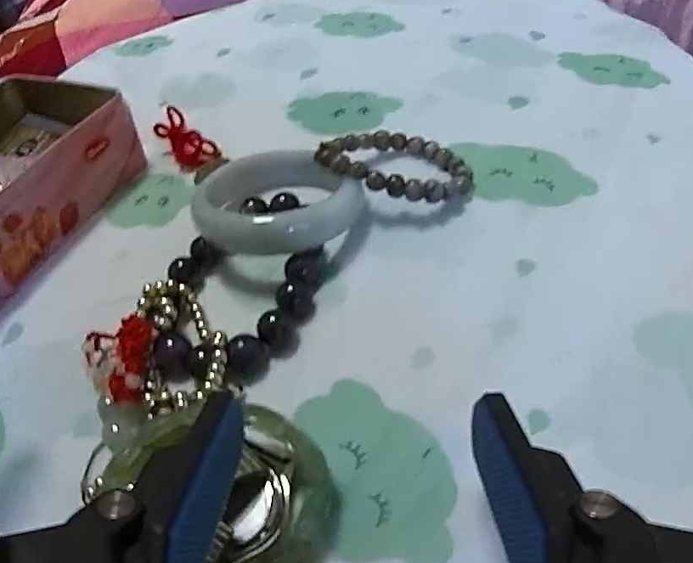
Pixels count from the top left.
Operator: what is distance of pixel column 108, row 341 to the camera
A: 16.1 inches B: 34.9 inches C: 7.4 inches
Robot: C: 7.4 inches
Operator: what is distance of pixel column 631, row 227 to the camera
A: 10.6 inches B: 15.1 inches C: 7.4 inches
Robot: C: 7.4 inches
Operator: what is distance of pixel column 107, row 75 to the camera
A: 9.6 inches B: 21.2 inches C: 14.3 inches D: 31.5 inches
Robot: C: 14.3 inches
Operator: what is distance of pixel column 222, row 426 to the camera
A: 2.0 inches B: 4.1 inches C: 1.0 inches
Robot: B: 4.1 inches
